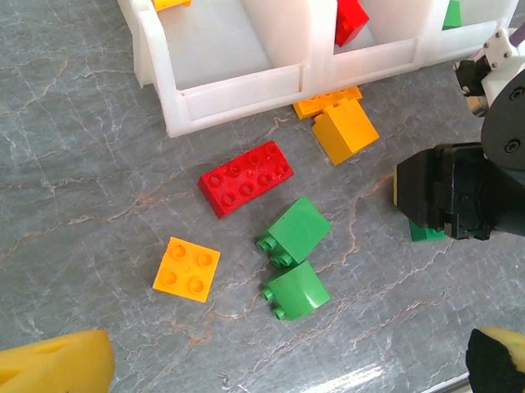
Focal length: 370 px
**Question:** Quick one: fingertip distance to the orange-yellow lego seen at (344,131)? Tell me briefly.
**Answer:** About 22.1 cm.

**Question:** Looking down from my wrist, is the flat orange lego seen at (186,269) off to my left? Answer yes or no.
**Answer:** yes

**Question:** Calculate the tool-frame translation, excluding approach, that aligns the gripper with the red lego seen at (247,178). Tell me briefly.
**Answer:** Go 2.9 cm left and 2.1 cm down.

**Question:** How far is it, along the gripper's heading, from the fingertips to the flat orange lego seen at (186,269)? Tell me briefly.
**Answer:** About 10.9 cm.

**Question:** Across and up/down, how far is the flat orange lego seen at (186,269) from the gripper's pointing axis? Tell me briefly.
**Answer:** Move the gripper 5.9 cm left and 5.2 cm down.

